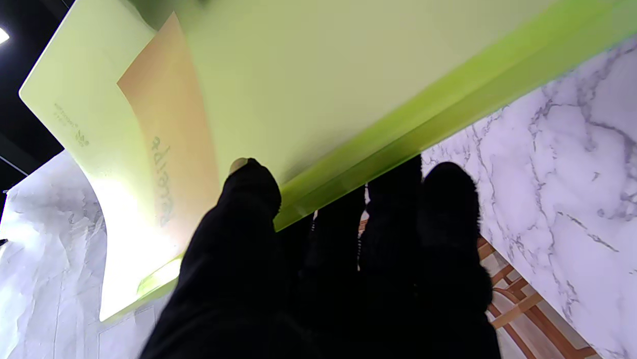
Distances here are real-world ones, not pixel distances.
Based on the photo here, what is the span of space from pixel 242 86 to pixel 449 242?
0.443ft

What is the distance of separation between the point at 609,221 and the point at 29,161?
394.6 cm

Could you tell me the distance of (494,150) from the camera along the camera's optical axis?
30.4cm

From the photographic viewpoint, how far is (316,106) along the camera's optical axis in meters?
0.144

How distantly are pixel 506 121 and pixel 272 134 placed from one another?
0.238 metres

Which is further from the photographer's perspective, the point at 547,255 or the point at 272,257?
the point at 547,255

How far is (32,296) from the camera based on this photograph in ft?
2.050

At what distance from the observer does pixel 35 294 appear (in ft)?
2.056

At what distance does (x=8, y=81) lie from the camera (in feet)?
9.262

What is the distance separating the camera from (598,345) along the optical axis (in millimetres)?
283

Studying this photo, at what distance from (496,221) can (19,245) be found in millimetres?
1132

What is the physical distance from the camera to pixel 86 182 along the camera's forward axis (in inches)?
32.50

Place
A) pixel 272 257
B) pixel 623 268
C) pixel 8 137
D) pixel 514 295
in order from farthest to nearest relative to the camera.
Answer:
1. pixel 8 137
2. pixel 514 295
3. pixel 623 268
4. pixel 272 257

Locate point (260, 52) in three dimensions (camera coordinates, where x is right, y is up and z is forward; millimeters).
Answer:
(-33, 72, 161)

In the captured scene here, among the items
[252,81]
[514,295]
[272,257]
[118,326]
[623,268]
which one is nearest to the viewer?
[272,257]

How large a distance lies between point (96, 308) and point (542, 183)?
2.635 ft

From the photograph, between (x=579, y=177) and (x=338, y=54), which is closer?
(x=338, y=54)

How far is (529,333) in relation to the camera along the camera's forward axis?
413 mm

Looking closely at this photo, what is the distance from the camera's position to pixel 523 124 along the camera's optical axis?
256 mm

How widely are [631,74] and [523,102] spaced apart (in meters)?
0.078

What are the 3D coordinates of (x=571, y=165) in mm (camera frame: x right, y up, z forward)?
(204, 11, 229)

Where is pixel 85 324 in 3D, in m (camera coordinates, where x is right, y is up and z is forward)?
(-0.491, -0.305, 0.556)

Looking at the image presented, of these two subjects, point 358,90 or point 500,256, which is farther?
point 500,256
